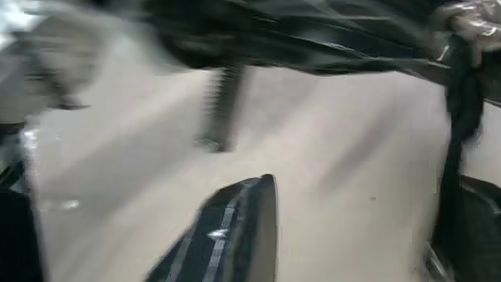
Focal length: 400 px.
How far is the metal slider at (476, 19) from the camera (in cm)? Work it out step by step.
Physical span ~ 1.2 cm
Edges: (465, 0), (495, 50)
Span in the image = sqrt((495 - 465)**2 + (50 - 0)**2) = 58 px
Distance = focal length * physical span / span in the image = 400 * 1.2 / 58 = 8.3 cm
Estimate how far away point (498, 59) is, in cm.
8.1
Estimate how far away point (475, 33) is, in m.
0.080
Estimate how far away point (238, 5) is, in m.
0.127
